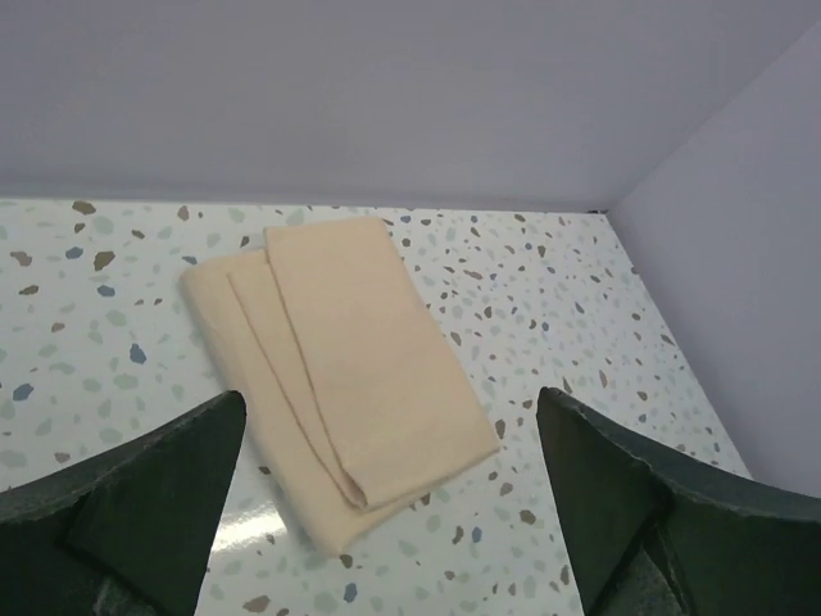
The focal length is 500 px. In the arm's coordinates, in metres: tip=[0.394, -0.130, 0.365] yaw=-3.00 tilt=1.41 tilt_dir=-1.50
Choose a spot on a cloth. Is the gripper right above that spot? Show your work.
Cloth: pixel (366, 416)
Spot straight below the gripper: (238, 543)
Error right in the picture ≈ 0.100 m
Error up in the picture ≈ 0.118 m
Picture right, in the arm's axes = (cos(yaw), sin(yaw)) = (cos(-3.00), sin(-3.00)) = (-0.990, -0.141)
Picture up, in the arm's axes = (-sin(yaw), cos(yaw)) = (0.141, -0.990)
Move = error right × picture right + error up × picture up = 0.100 × (-0.990, -0.141) + 0.118 × (0.141, -0.990) = (-0.082, -0.131) m
Goal = tip + move = (0.394, -0.130) + (-0.082, -0.131) = (0.312, -0.261) m
Distance to move = √((-0.082)² + (-0.131)²) = 0.155 m
Lined up (within 0.02 m)? 0.155 ≥ 0.02, so no
